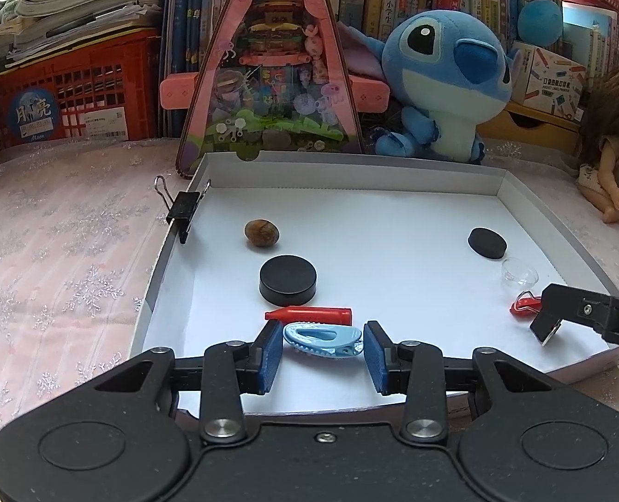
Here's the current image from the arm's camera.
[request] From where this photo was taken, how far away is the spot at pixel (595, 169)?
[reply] 366 millimetres
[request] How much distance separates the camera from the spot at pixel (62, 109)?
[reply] 328 millimetres
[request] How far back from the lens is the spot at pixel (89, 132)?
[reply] 350 millimetres
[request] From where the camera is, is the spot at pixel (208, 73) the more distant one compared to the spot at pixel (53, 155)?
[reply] no
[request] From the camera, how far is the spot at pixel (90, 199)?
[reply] 265 millimetres
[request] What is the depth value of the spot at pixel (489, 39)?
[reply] 251 millimetres
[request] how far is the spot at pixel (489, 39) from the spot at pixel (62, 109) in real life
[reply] 495 millimetres
